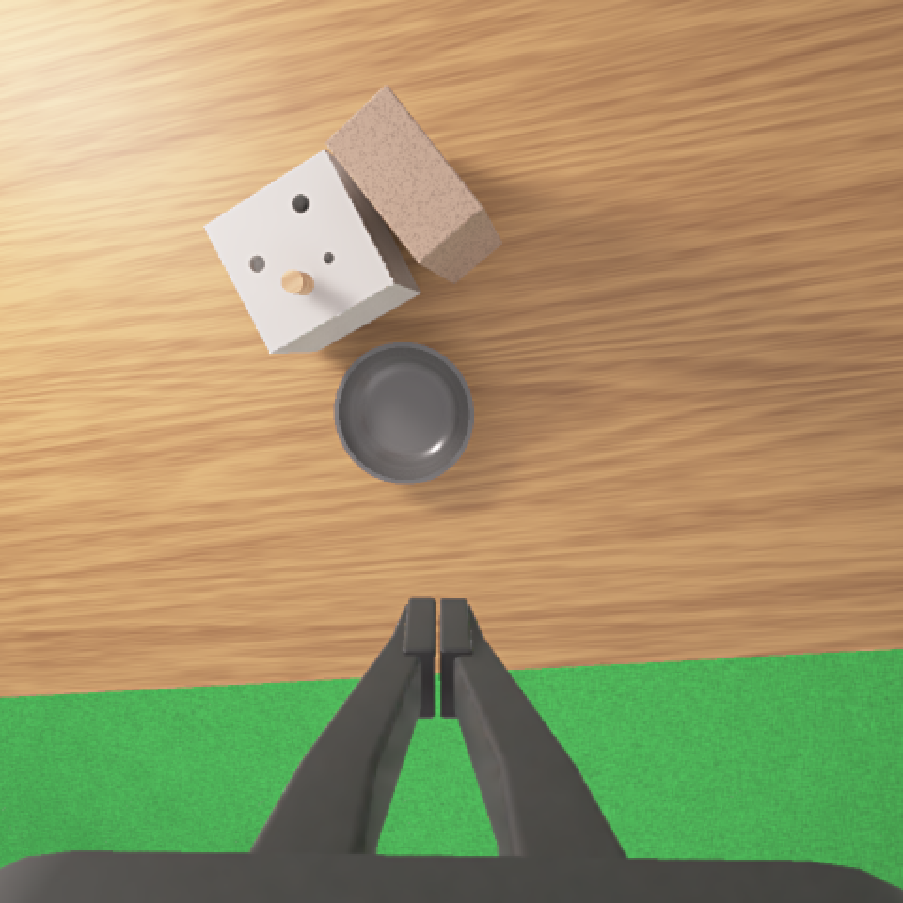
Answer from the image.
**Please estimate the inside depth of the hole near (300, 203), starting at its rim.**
1.8 centimetres

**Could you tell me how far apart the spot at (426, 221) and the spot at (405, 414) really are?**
15.6 centimetres

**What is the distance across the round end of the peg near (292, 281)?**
1.2 centimetres

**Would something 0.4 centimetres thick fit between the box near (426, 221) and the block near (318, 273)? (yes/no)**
yes

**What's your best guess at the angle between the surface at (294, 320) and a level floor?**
0 deg

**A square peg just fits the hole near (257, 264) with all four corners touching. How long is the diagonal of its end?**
0.9 centimetres

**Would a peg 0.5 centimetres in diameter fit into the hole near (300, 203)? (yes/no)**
yes

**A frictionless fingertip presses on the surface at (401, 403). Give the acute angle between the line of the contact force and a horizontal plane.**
90 deg

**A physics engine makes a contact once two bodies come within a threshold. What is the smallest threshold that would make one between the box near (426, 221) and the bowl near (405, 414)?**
4.0 centimetres

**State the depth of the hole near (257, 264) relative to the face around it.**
0.6 centimetres

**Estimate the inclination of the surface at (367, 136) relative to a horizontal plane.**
0 deg

